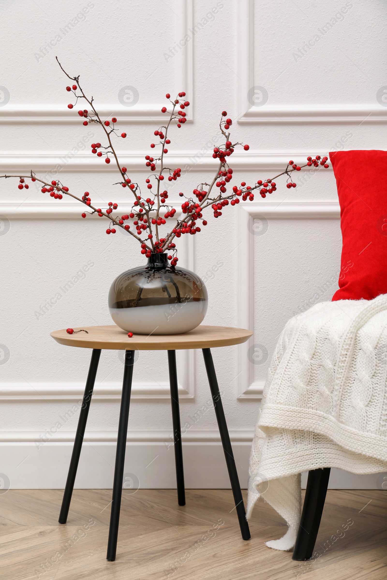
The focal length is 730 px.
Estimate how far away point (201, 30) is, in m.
2.13
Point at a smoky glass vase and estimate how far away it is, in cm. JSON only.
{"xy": [157, 299], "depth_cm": 166.7}
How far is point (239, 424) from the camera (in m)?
2.12
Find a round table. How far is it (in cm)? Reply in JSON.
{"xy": [150, 344], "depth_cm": 156.4}
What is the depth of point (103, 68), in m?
2.13
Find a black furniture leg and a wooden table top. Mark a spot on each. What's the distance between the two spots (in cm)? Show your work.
Black furniture leg: at (120, 454), depth: about 159.6 cm
Wooden table top: at (151, 341), depth: about 156.8 cm
Gap in the image plane: about 25.8 cm
Depth gap = 159.6 - 156.8 = 2.8 cm
Straight-line distance = sqrt(gap in the image plane^2 + depth gap^2) = sqrt(25.8^2 + 2.8^2) = 26.0 cm
